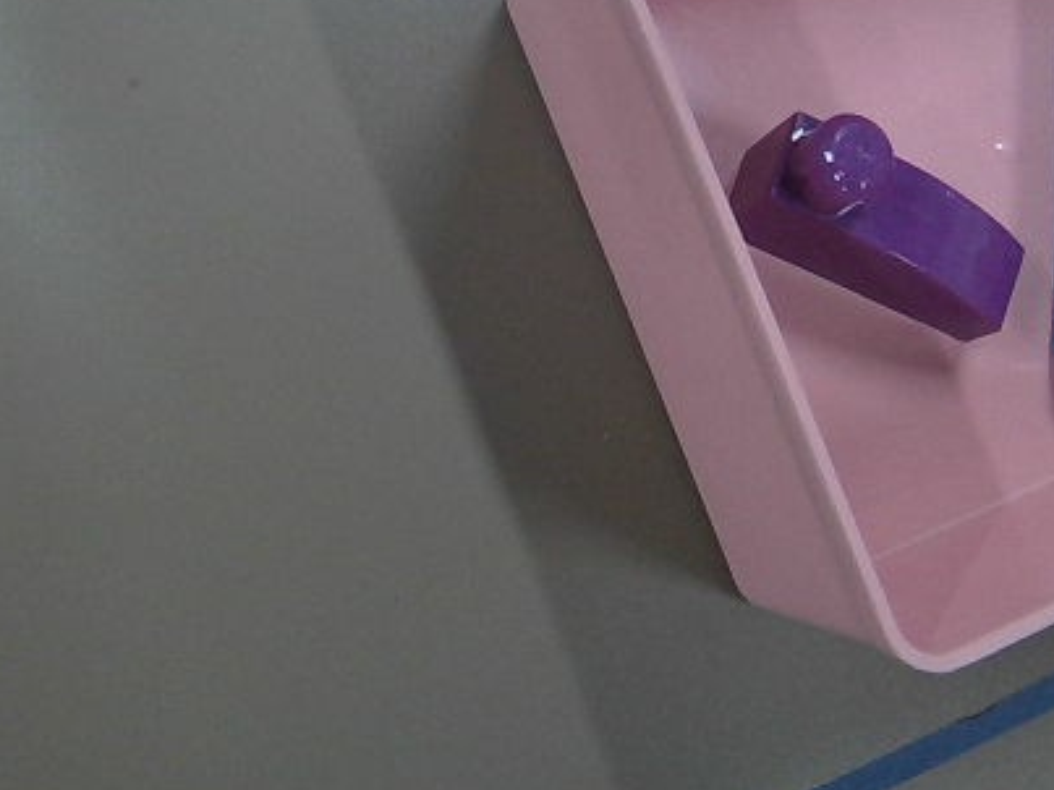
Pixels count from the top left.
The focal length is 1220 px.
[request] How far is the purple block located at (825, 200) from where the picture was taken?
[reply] roughly 14.2 inches
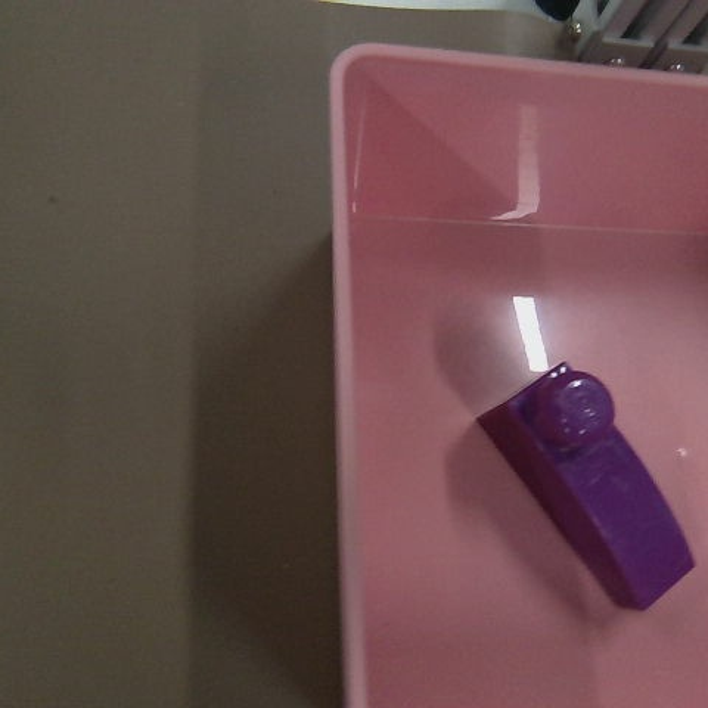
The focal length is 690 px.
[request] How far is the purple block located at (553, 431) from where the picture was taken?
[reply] roughly 9.7 inches
